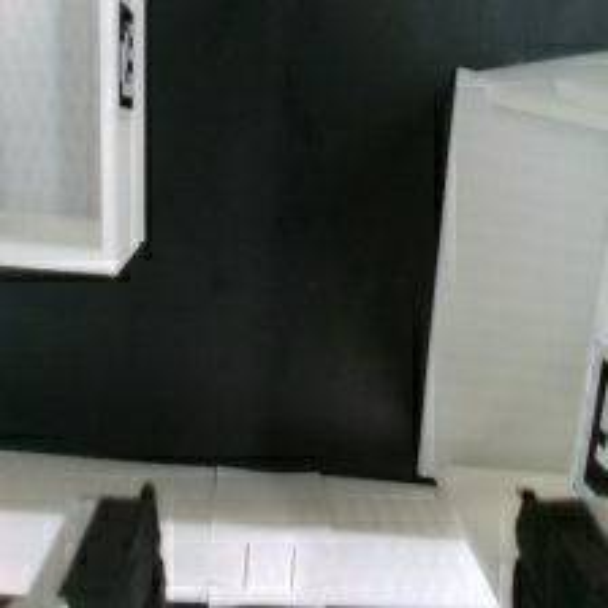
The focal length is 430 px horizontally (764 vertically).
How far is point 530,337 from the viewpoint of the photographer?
0.220 m

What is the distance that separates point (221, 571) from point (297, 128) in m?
0.112

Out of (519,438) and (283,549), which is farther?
(519,438)

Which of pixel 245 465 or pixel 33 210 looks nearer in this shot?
pixel 33 210

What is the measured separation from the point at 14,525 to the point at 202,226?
0.332 ft

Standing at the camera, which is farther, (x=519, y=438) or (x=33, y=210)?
(x=519, y=438)

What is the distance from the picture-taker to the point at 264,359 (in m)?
0.202

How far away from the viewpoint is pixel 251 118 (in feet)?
0.612

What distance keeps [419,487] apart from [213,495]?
0.343 feet

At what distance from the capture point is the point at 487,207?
0.681 feet

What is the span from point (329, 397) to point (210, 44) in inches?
4.15

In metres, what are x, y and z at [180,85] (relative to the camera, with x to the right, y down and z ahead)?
(-0.054, -0.051, 0.181)

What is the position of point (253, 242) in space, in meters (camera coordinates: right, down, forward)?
(-0.025, -0.014, 0.194)

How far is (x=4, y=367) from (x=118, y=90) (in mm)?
97

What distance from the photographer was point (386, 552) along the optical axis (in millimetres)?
191

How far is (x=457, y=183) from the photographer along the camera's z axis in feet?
0.668

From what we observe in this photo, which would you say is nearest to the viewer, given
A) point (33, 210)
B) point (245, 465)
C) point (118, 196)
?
point (118, 196)

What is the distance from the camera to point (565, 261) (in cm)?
21.7

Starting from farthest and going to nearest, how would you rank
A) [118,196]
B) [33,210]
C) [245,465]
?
[245,465], [33,210], [118,196]

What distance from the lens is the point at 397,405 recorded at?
0.707ft

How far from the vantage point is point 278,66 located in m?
0.186

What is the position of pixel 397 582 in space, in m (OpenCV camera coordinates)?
(0.040, 0.072, 0.193)

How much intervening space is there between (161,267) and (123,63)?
0.056 metres
